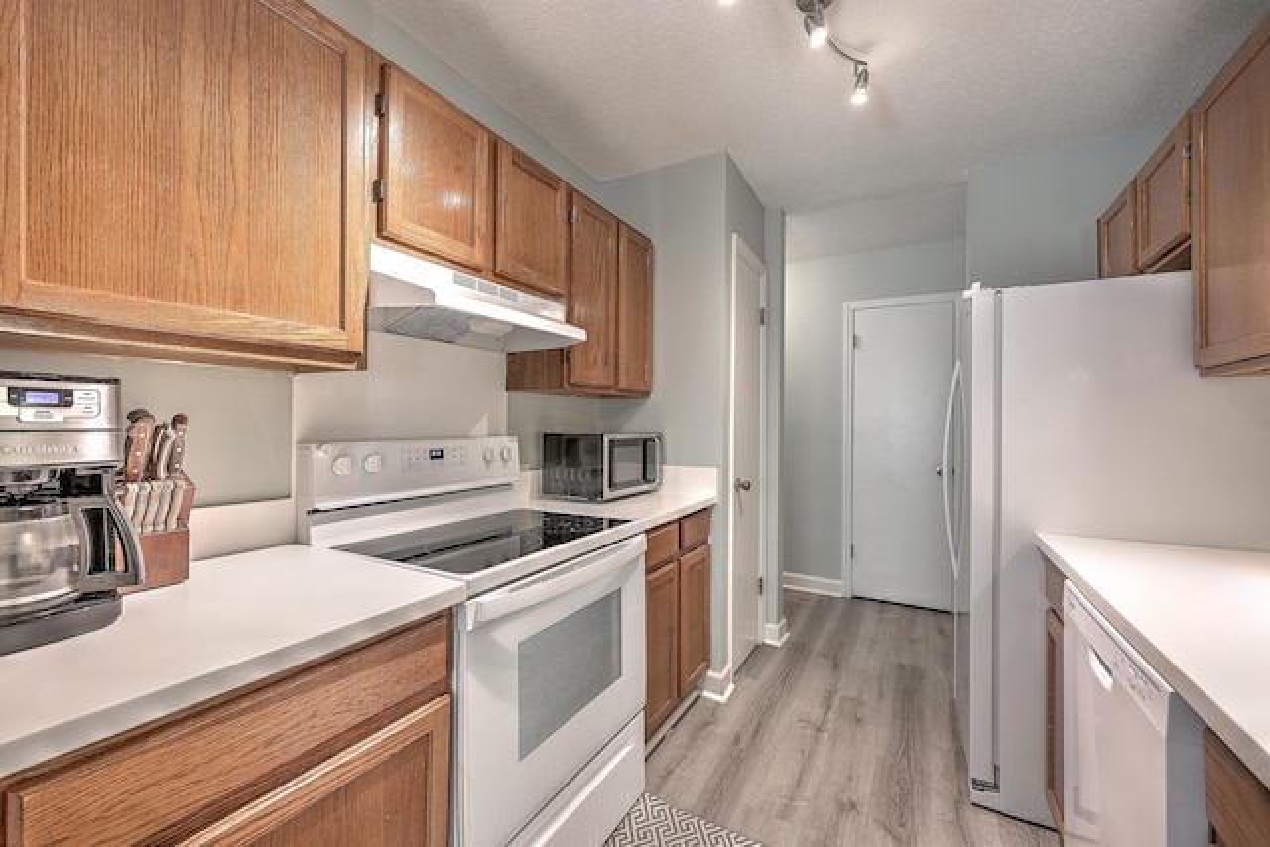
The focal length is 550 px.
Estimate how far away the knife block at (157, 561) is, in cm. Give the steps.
Endpoints: (122, 592), (188, 529)
Actual span ≈ 17.7 cm
Span in the image = sqrt((188 - 122)^2 + (592 - 529)^2) = 91 px
Depth = focal length * actual span / span in the image = 550 * 17.7 / 91 = 107.0 cm
